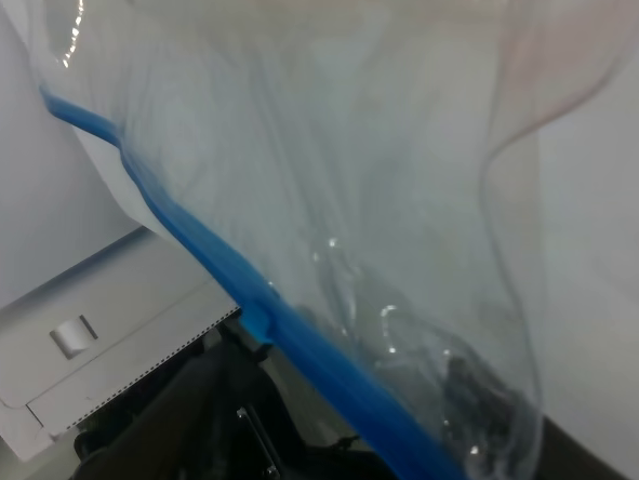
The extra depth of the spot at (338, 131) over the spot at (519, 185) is 7.6 centimeters.
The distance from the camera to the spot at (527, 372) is 27.4 centimeters.
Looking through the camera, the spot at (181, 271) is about 140.7 centimeters away.
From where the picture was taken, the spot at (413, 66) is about 23.3 centimeters away.
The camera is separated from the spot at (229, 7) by 31.0 centimeters.
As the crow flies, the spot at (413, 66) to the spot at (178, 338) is 131.1 centimeters.
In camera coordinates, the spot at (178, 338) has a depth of 146.6 centimeters.
